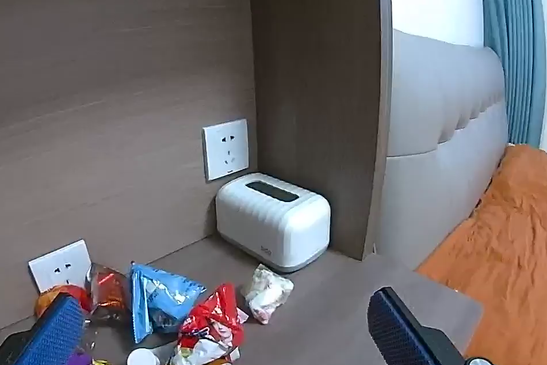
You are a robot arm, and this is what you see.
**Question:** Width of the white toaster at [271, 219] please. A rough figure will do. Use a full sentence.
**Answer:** The physical width of the white toaster at [271, 219] comes out to 122 millimeters.

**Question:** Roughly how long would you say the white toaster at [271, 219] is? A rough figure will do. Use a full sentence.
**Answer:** The object referred to as the white toaster at [271, 219] is roughly 185 millimeters long.

